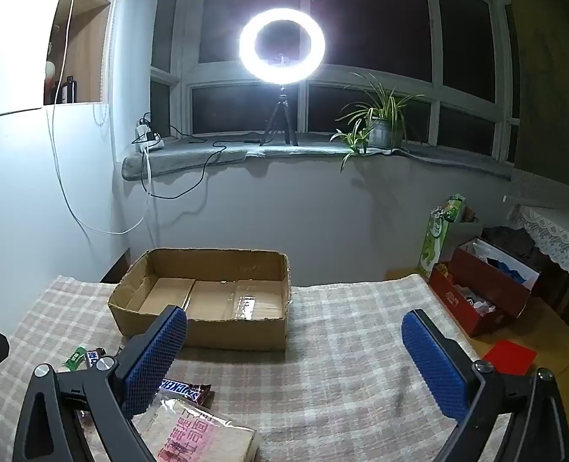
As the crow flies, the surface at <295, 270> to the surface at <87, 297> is 0.670 m.
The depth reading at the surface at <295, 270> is 0.908 m.
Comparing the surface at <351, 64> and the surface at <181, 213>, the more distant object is the surface at <351, 64>.
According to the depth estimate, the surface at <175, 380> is 0.255 m from the camera.
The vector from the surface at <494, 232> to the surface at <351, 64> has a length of 1.211 m.
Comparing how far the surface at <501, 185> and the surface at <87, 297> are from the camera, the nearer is the surface at <87, 297>.
